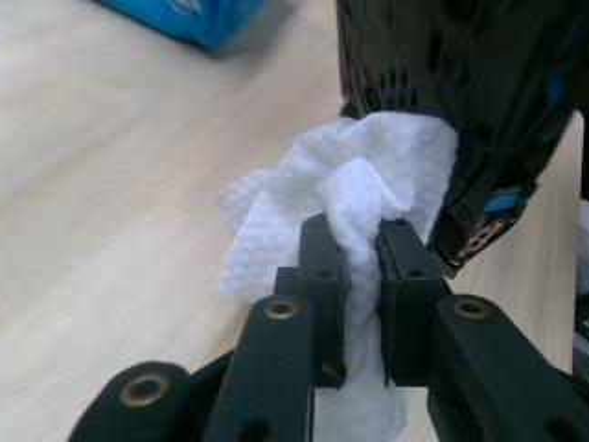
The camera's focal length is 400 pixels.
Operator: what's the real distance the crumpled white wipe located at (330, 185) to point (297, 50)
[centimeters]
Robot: 17.3
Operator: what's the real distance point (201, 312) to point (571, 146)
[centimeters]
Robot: 31.5
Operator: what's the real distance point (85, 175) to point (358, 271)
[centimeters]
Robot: 11.3
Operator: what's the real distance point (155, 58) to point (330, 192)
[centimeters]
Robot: 14.5
